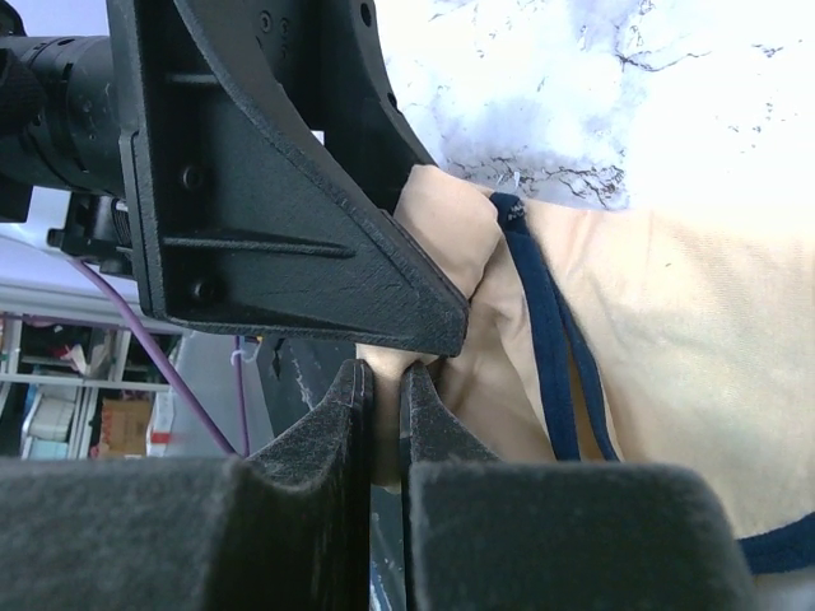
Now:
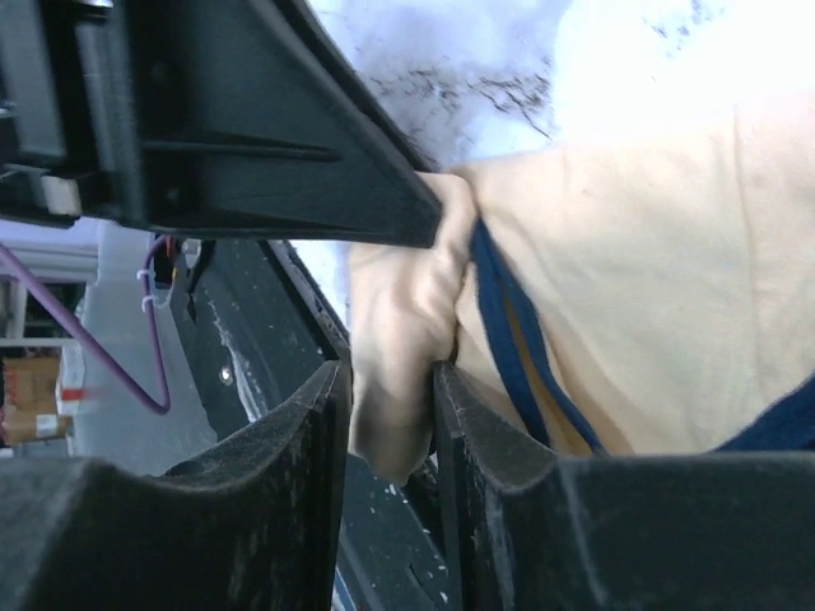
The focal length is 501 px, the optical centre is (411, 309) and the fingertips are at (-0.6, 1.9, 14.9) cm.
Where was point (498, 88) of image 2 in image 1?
[576, 176]
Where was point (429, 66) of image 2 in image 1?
[510, 154]
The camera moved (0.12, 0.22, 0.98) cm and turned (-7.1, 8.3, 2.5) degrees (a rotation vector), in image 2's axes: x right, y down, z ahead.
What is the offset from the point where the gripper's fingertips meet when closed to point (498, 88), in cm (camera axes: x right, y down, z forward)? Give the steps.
Match in image 1: (576, 176)
Lens distortion: small
Without the rotation = (576, 176) rotated by (7.1, -8.3, -2.5) degrees = (497, 107)
Parallax in y = 107 - 88 = 19 px
Pixels from centre = 107 - 309 = -202 px
Depth = (focal length * move down - pixels from centre * move ahead) / parallax = (501 * 0.22 - (-202) * 0.98) / 19 = (110.22 - (-197.96)) / 19 = 308.18 / 19 = 16.2 cm
Right of the camera = (x - centre x) * depth / focal length = (498 - 411) * 16.2 / 501 = 2.8 cm
Down from the camera = (y - centre y) * depth / focal length = (88 - 309) * 16.2 / 501 = -7.1 cm
Offset = (right, down, depth) - fingertips = (2.8, -7.1, 16.2) - (-0.6, 1.9, 14.9) = (3.4, -9.0, 1.3) cm
Between the fingers? no
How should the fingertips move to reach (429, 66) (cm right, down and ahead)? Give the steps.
Match in image 1: (510, 154)
Lens distortion: small, but the parallax is too slight for a reliable depth
Depth ≈ 17.8 cm
Right of the camera = (x - centre x) * depth / focal length = (429 - 411) * 17.8 / 501 = 0.6 cm
Down from the camera = (y - centre y) * depth / focal length = (66 - 309) * 17.8 / 501 = -8.6 cm
Offset = (right, down, depth) - fingertips = (0.6, -8.6, 17.8) - (-0.6, 1.9, 14.9) = (1.2, -10.5, 2.9) cm
Between the fingers? no
